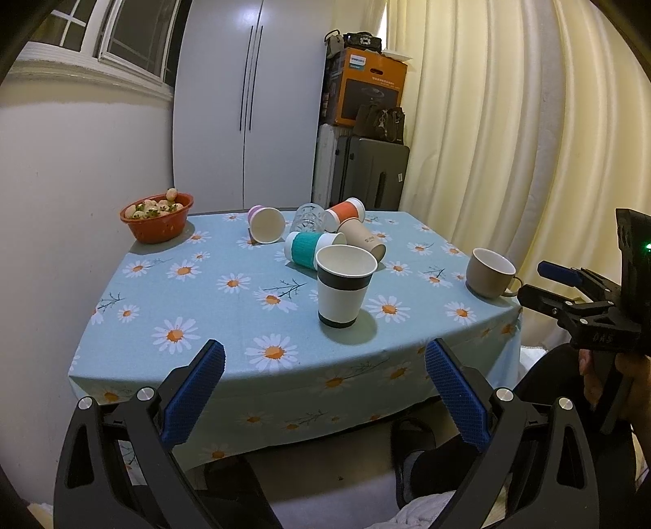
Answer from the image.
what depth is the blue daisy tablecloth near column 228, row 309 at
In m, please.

0.328 metres

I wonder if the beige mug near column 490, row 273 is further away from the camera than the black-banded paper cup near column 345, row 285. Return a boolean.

True

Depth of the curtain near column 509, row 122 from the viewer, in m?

0.704 metres

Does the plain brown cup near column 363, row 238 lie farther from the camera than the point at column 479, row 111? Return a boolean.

False

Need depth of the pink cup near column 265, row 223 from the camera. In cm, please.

48.8 centimetres

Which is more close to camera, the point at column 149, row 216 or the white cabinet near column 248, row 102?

The point at column 149, row 216

